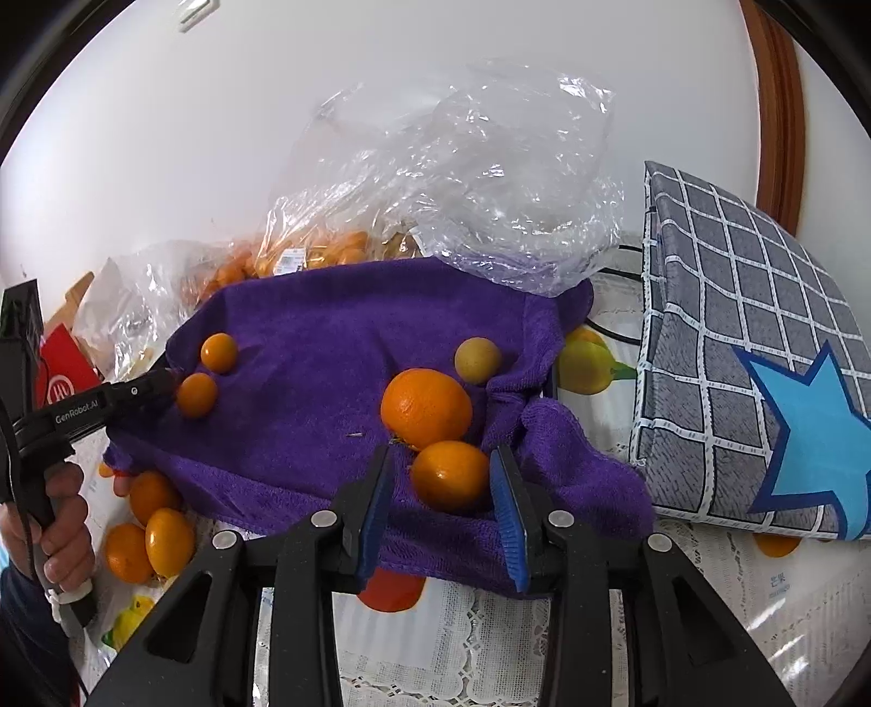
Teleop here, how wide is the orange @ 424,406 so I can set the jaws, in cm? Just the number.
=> 4.2
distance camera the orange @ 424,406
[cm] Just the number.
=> 14.6
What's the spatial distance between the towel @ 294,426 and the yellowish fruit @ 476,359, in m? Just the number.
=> 0.118
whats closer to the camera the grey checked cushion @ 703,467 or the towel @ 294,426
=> grey checked cushion
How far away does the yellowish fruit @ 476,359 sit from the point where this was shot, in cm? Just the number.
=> 18.4
